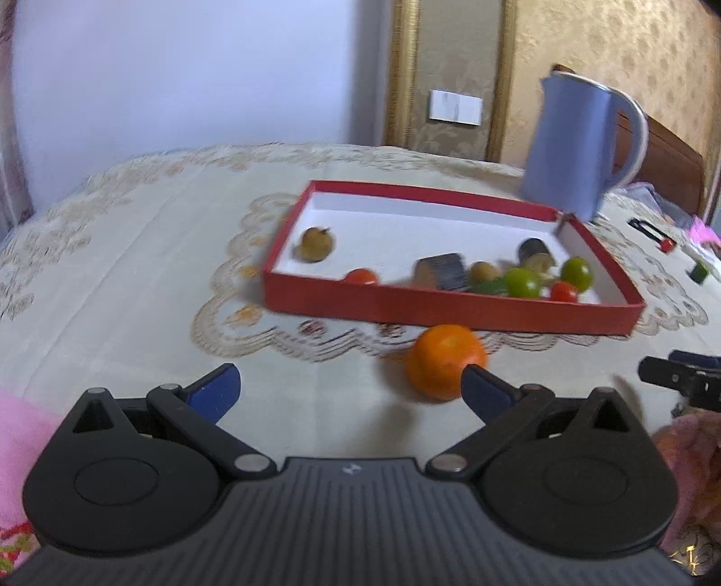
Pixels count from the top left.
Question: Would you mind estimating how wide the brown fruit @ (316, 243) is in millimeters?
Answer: 27mm

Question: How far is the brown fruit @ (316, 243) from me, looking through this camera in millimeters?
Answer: 265mm

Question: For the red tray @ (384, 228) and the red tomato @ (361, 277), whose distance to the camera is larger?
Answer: The red tray

